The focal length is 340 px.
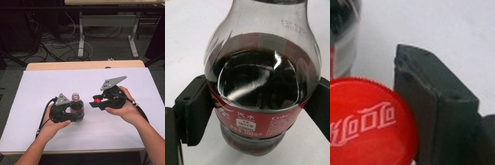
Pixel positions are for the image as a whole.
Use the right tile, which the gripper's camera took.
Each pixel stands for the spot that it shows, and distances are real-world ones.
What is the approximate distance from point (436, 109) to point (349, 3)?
9.1cm

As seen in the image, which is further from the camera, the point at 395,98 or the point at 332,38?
the point at 332,38

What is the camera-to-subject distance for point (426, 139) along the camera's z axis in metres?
0.086

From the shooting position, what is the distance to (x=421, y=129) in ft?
0.288

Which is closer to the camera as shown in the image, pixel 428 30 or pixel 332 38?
pixel 332 38

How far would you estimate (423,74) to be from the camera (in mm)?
89

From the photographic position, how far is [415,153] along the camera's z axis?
88 millimetres

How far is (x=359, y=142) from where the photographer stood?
3.23 inches

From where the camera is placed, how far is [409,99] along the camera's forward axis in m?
0.094

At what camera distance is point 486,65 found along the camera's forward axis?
319 mm

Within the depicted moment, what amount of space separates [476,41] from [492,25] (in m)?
0.025

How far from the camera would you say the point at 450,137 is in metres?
0.082

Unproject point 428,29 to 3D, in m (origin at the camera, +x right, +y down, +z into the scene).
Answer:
(0.013, -0.050, 0.330)

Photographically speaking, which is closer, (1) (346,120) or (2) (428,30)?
(1) (346,120)

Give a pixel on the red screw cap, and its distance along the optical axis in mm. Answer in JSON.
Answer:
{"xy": [354, 140], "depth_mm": 82}

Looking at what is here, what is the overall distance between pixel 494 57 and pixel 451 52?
0.116ft

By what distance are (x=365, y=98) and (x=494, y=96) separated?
22.8 centimetres

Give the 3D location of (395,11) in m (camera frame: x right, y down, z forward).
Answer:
(-0.017, -0.068, 0.334)
